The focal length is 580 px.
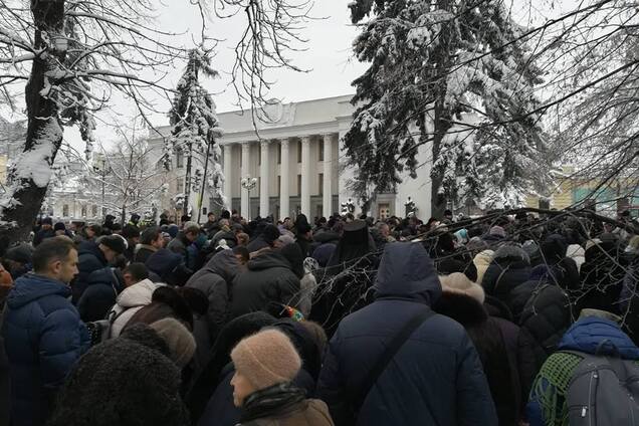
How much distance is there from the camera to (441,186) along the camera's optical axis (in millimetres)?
19797

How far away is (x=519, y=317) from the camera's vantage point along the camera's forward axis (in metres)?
4.75

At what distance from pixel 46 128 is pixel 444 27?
5.18 meters

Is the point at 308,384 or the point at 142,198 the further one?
the point at 142,198

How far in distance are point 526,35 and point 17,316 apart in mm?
4230

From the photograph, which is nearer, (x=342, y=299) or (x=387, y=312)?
(x=387, y=312)

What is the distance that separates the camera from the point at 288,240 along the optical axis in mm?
8398

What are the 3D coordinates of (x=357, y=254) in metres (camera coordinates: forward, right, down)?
(5.72, 0.37, 0.41)

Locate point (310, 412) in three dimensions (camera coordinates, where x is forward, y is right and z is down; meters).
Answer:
(2.36, -0.04, 0.82)

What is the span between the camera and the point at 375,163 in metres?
6.23

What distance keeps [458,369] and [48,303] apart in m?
2.68

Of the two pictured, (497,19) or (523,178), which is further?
(523,178)

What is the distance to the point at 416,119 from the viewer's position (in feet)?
17.5

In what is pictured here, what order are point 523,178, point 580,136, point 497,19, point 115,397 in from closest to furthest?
point 115,397, point 497,19, point 580,136, point 523,178

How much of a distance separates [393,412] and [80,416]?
1.61 m

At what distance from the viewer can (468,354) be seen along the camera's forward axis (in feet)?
9.32

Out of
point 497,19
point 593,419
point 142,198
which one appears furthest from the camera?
point 142,198

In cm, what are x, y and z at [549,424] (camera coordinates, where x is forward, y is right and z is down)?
(306, 122, 112)

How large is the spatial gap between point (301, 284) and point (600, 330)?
340cm

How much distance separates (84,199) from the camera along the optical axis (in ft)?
149

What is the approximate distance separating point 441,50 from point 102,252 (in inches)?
176

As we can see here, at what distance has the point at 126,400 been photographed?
65.4 inches

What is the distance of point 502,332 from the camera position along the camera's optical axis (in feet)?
13.8
